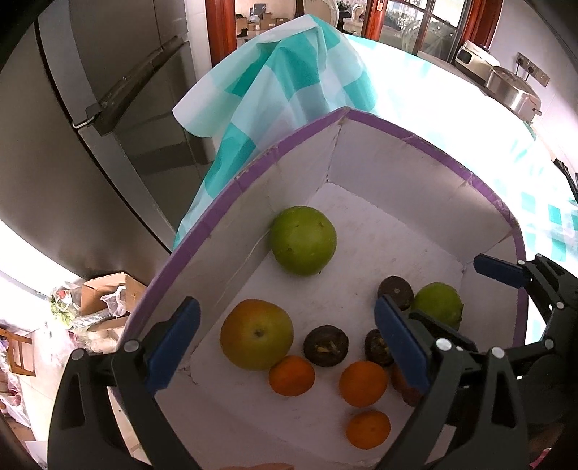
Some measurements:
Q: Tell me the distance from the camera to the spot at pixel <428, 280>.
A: Approx. 231 mm.
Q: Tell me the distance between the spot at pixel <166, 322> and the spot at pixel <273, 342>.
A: Approx. 89 mm.
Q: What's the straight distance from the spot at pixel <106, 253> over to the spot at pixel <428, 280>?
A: Approx. 822 mm.
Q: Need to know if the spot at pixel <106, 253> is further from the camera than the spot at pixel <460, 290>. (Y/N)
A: Y.
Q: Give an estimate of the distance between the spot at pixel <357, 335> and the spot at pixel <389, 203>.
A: Approx. 165 mm.
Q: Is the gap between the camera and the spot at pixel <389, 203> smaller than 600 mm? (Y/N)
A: Y.
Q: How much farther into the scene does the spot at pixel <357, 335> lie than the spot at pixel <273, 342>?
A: Approx. 53 mm.
